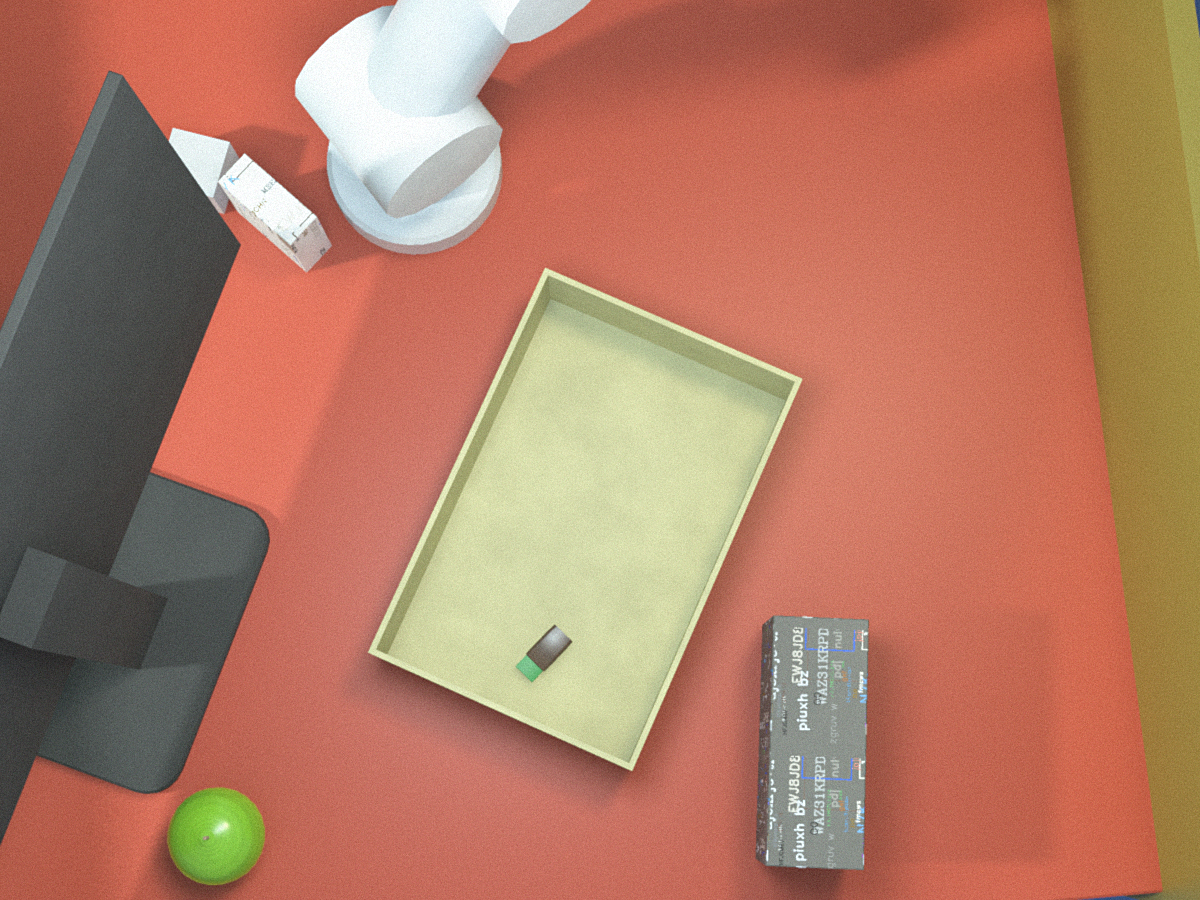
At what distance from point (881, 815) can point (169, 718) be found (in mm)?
519

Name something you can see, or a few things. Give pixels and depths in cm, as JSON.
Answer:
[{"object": "box", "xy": [812, 742], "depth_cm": 130.6}, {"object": "plug", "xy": [544, 653], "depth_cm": 140.0}]

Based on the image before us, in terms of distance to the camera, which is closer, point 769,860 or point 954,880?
point 769,860

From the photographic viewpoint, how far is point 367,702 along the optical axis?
1405 mm

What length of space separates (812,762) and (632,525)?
229mm

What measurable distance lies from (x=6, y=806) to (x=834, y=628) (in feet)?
1.869

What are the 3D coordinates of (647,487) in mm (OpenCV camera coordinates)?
(35, 28, 1427)

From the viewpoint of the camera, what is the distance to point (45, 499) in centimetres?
114.8

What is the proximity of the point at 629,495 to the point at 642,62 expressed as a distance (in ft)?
1.105

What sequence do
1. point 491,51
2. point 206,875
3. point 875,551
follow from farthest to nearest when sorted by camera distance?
point 875,551, point 206,875, point 491,51

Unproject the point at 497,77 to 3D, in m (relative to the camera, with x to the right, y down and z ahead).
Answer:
(-0.079, -0.286, 1.480)

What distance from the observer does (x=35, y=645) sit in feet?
3.733

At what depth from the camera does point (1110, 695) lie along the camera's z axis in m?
1.405

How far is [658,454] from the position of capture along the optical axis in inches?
56.32

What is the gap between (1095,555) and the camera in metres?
1.421

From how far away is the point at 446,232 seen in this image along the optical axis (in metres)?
1.426

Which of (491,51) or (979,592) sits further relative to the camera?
(979,592)

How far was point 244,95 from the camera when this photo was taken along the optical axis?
1478mm
